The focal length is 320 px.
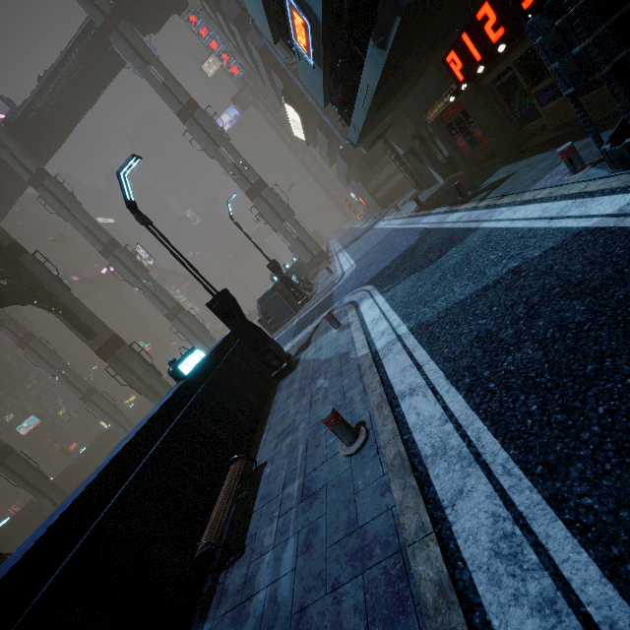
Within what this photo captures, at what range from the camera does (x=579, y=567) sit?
181 cm

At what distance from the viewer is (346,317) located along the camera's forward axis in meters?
9.48

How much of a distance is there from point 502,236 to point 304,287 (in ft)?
47.4

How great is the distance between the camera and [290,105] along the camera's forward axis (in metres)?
28.5

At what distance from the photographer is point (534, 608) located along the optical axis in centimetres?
181

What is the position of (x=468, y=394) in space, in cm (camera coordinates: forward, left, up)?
(349, -170, -88)

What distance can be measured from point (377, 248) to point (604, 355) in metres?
13.1

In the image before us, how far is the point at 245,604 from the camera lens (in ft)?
11.1

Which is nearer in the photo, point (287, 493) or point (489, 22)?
point (287, 493)

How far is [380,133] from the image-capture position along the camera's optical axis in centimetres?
1599

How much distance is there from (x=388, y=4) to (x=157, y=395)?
87.5ft

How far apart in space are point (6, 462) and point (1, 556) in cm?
2001

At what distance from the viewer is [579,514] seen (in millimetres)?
1996

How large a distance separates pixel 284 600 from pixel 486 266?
556 centimetres

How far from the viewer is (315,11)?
294 inches

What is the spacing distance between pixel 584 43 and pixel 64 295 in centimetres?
2863

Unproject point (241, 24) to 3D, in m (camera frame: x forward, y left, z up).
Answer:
(27.28, 6.35, 25.19)

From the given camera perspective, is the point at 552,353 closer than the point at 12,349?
Yes

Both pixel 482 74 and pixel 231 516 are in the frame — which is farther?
pixel 482 74

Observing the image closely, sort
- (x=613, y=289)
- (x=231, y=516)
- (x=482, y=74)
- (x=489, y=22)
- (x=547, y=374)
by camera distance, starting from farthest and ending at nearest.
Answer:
(x=482, y=74), (x=489, y=22), (x=231, y=516), (x=613, y=289), (x=547, y=374)

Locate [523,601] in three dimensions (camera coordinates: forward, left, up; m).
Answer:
(1.86, -1.23, -1.70)

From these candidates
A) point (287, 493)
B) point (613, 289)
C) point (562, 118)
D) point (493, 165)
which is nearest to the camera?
point (613, 289)

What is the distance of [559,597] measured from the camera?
1.77 meters
